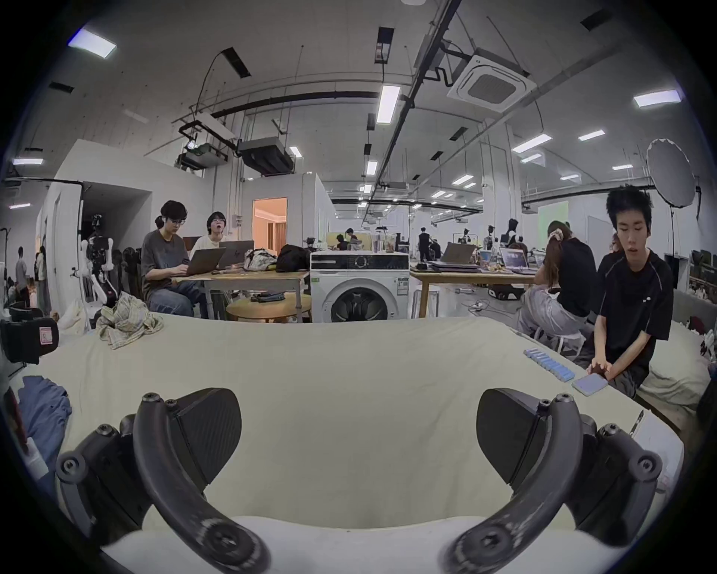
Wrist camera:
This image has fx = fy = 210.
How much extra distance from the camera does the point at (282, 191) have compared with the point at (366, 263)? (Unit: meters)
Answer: 4.30 meters
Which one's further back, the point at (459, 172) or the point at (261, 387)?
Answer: The point at (459, 172)
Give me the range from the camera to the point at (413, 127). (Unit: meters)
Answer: 5.45 meters
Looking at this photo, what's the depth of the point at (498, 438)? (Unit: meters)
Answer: 0.06 meters
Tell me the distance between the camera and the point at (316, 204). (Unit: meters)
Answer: 5.90 meters
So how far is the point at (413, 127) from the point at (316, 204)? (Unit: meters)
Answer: 4.07 meters
